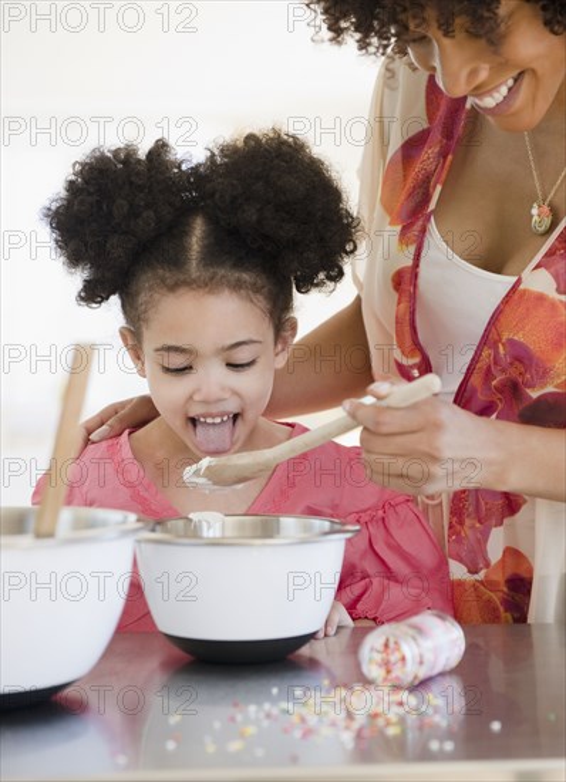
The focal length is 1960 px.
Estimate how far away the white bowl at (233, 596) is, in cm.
160.5
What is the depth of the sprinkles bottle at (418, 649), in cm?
159.6
